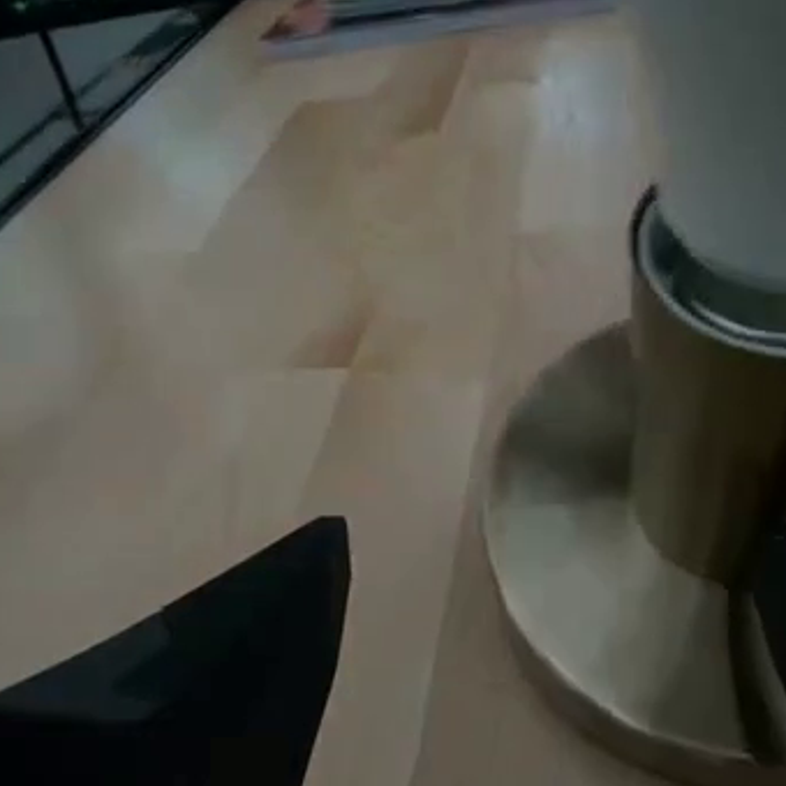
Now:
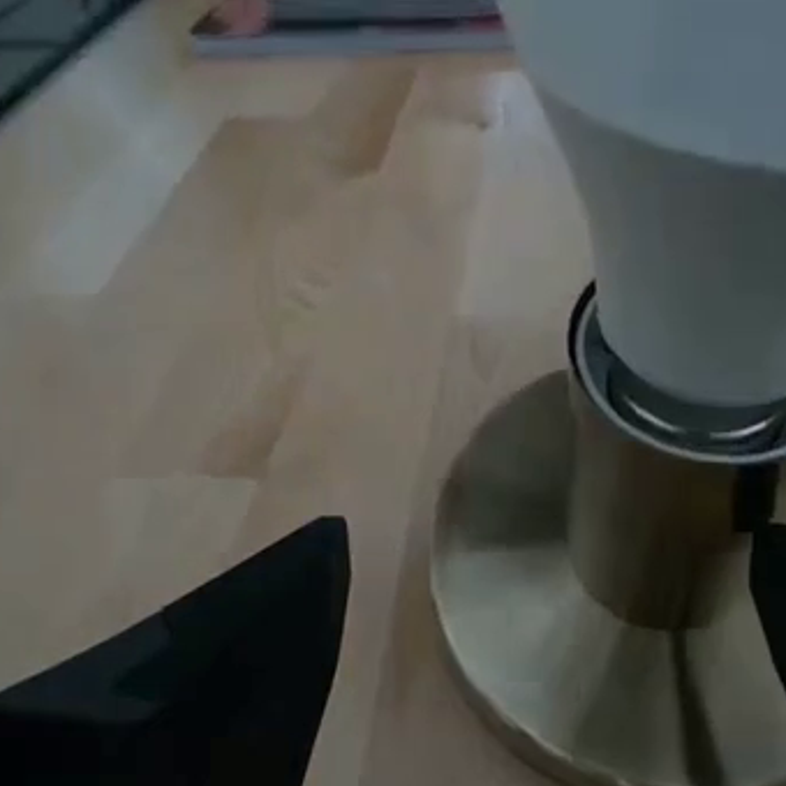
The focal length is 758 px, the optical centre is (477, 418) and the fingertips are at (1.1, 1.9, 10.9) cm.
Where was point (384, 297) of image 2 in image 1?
[451, 225]
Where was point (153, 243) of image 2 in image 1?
[239, 208]
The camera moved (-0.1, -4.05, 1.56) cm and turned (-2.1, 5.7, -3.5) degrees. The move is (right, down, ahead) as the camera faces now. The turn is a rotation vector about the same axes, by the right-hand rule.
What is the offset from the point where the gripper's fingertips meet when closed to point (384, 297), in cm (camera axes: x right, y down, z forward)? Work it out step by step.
Same point in image 1: (451, 225)
Lens distortion: small
Corrected for the turn = (451, 225) rotated by (2.1, -5.7, 3.5) degrees = (387, 190)
Parallax in y = 190 − 297 = -107 px
Pixels from centre = 190 − 418 = -228 px
Depth = (focal length × move down − pixels from centre × move ahead) / parallax = (758 × (-4.05) − (-228) × 1.56) / (-107) = (-3069.9 − (-355.68)) / (-107) = -2714.22 / (-107) = 25.4 cm
Right of the camera = (x − centre x) × depth / focal length = (384 − 477) × 25.4 / 758 = -3.1 cm
Down from the camera = (y − centre y) × depth / focal length = (297 − 418) × 25.4 / 758 = -4.1 cm
Offset = (right, down, depth) − fingertips = (-3.1, -4.1, 25.4) − (1.1, 1.9, 10.9) = (-4.2, -6.0, 14.5) cm
Between the fingers? no
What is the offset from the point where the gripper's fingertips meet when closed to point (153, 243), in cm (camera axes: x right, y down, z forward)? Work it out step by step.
Same point in image 1: (239, 208)
Lens distortion: small
Corrected for the turn = (239, 208) rotated by (2.1, -5.7, 3.5) degrees = (165, 152)
Parallax in y = 152 − 243 = -91 px
Pixels from centre = 152 − 418 = -266 px
Depth = (focal length × move down − pixels from centre × move ahead) / parallax = (758 × (-4.05) − (-266) × 1.56) / (-91) = (-3069.9 − (-414.96)) / (-91) = -2654.94 / (-91) = 29.2 cm
Right of the camera = (x − centre x) × depth / focal length = (153 − 477) × 29.2 / 758 = -12.5 cm
Down from the camera = (y − centre y) × depth / focal length = (243 − 418) × 29.2 / 758 = -6.7 cm
Offset = (right, down, depth) − fingertips = (-12.5, -6.7, 29.2) − (1.1, 1.9, 10.9) = (-13.6, -8.6, 18.3) cm
Between the fingers? no
